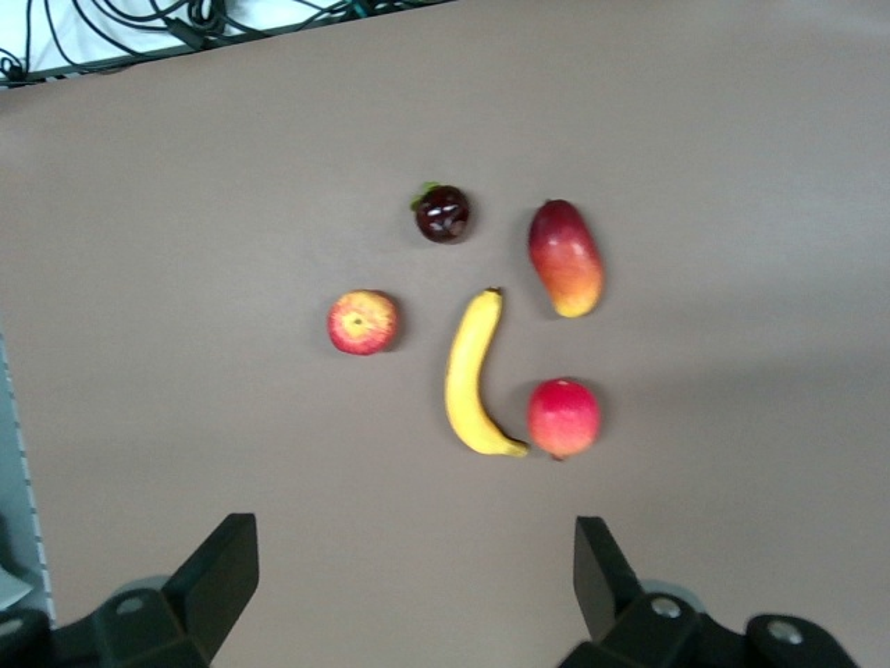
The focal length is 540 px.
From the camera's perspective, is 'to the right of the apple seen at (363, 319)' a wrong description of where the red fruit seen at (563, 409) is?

no

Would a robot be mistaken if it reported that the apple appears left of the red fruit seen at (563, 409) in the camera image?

no

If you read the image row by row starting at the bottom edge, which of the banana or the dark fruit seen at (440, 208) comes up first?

the banana

